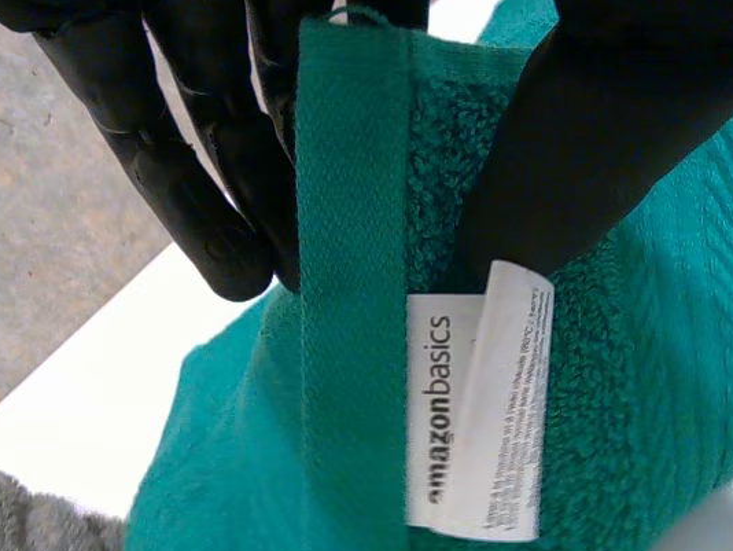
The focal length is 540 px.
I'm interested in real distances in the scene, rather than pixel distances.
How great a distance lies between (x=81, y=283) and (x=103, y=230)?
2.26 inches

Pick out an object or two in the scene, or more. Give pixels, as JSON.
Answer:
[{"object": "label", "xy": [476, 400]}]

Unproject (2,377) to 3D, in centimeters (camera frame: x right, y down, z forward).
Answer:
(-35.4, 9.9, 51.5)

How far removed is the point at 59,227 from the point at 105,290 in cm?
7.3

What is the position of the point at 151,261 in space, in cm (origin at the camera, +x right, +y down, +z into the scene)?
(-21.9, -1.4, 54.9)

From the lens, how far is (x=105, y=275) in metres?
0.53

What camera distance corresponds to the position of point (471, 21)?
1.617 ft

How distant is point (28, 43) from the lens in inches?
18.23

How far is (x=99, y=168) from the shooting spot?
0.51 meters

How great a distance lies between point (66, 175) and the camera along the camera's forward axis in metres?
0.50

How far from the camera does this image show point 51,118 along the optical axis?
483mm

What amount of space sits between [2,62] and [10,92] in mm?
24

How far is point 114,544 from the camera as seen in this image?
0.626ft

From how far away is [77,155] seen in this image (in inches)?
19.65
